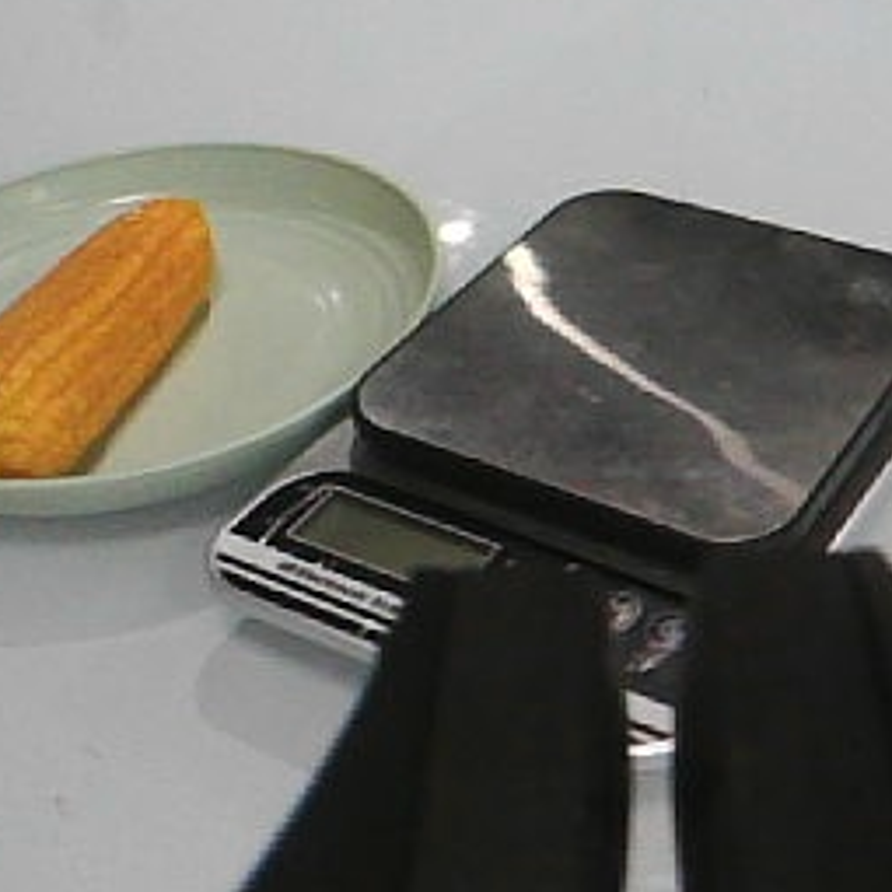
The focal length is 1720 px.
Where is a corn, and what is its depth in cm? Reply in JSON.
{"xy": [33, 393], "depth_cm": 48.4}
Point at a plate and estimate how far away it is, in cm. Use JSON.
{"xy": [327, 257], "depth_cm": 59.6}
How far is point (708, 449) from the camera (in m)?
0.45
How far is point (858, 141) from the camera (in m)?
0.67
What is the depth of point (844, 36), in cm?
75.3
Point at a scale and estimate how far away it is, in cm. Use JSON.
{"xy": [669, 386], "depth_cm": 46.9}
